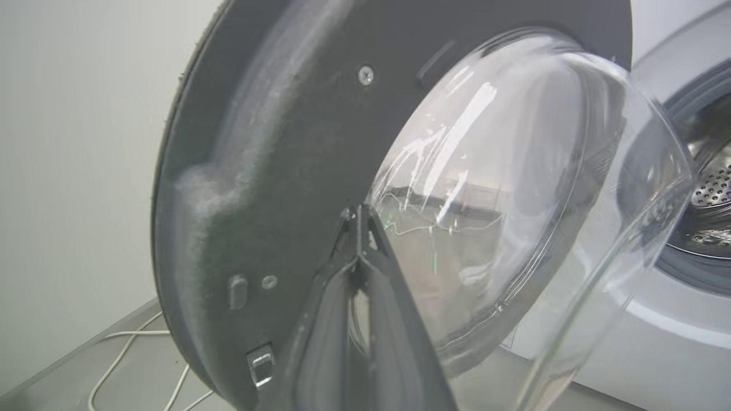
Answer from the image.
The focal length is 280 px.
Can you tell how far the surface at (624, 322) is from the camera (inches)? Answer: ~17.4 in
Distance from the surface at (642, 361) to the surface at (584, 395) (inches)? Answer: ~6.1 in
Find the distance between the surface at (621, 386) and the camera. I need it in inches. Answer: ~19.3 in
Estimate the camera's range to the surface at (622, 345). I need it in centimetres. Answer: ~46.0 cm
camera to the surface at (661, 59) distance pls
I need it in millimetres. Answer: ~312 mm
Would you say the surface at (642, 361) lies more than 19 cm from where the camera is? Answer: Yes
